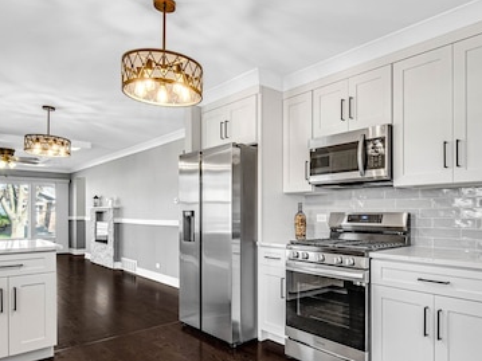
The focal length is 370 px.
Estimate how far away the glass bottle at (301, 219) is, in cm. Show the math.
Edges: (300, 202), (300, 240)
Actual span ≈ 38.6 cm
Span in pixels = 240 − 202 = 38 px
Depth = focal length × actual span / span in pixels = 370 × 38.6 / 38 = 375.8 cm
